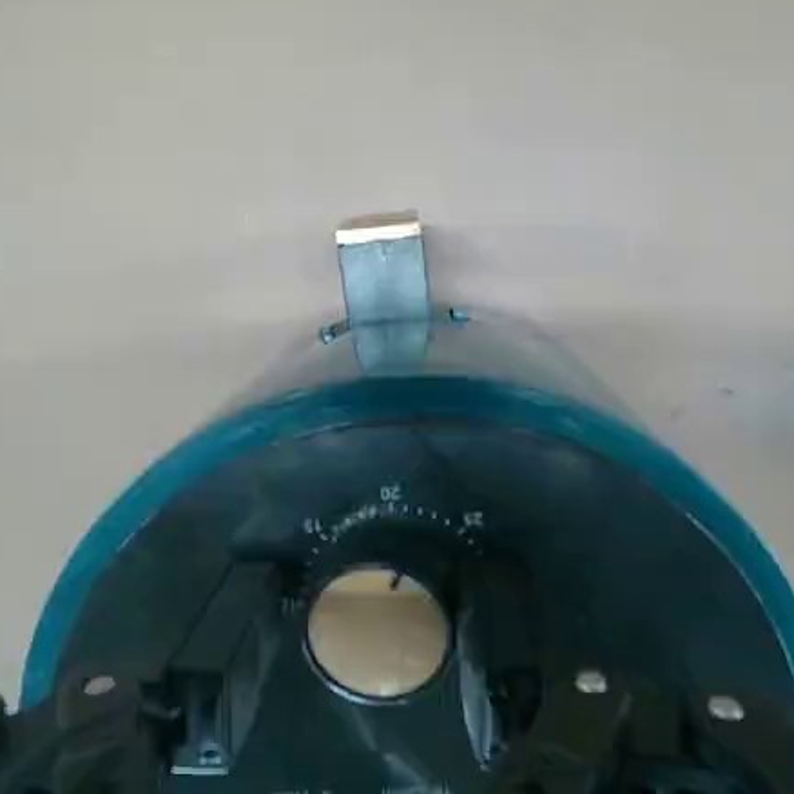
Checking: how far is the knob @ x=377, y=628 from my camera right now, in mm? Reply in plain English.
From the lens, the knob @ x=377, y=628 is about 148 mm away.

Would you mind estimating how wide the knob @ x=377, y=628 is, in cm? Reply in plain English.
The true width of the knob @ x=377, y=628 is 3 cm.

